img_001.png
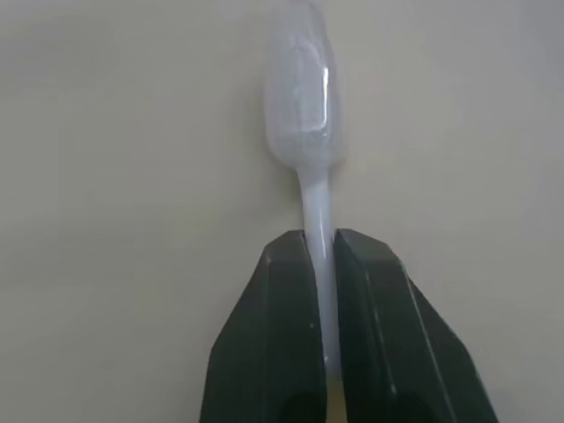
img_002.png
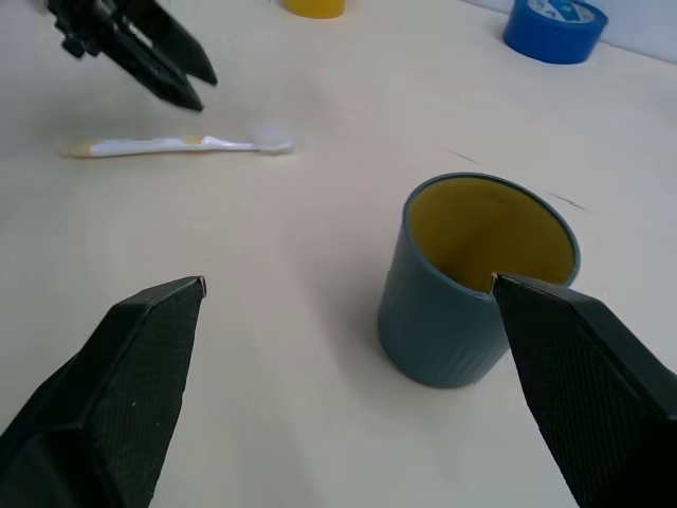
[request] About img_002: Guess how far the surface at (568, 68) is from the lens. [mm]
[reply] 519
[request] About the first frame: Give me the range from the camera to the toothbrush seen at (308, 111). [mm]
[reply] 100
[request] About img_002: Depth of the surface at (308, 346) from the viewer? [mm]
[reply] 239
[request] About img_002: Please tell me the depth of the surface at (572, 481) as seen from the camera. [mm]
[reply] 70
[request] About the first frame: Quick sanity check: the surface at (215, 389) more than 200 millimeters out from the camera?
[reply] No.
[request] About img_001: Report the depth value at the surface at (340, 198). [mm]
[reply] 102
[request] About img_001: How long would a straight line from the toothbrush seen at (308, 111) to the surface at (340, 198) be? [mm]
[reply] 20
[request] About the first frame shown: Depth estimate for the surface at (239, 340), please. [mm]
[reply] 65
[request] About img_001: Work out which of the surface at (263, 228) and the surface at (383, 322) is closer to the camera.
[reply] surface at (383, 322)
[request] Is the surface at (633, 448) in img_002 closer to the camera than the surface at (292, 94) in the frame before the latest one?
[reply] Yes.
